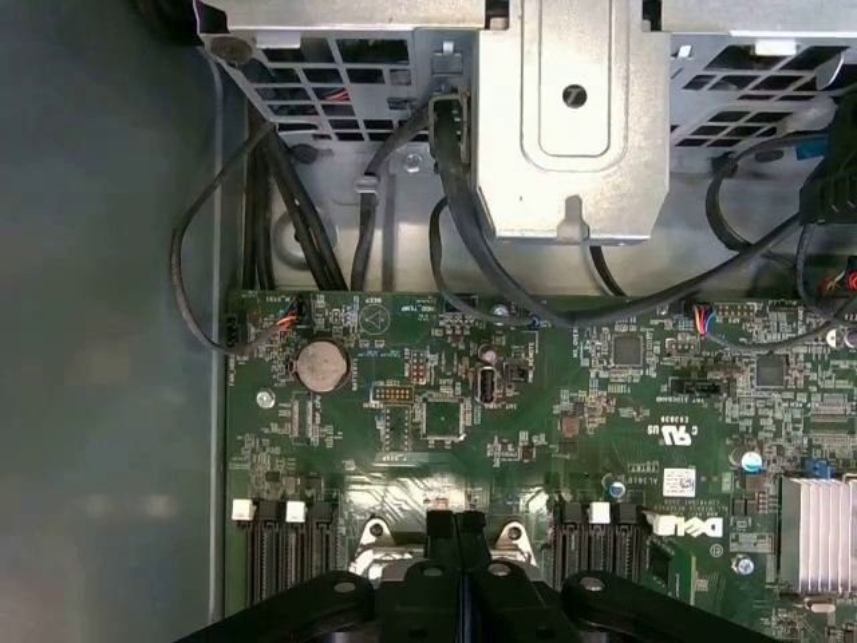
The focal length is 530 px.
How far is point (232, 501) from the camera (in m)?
0.215
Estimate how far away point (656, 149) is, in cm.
13.2
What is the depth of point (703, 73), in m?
0.154
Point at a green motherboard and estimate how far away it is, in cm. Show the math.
Location: (635, 445)
Edges: (227, 448), (847, 479)
Size in the image = sqrt((847 - 227)^2 + (479 - 448)^2) = 621 px
Physical size ≈ 24.7 cm
Distance from the camera = focal length * physical size / size in the image = 530 * 24.7 / 621 = 21.1 cm
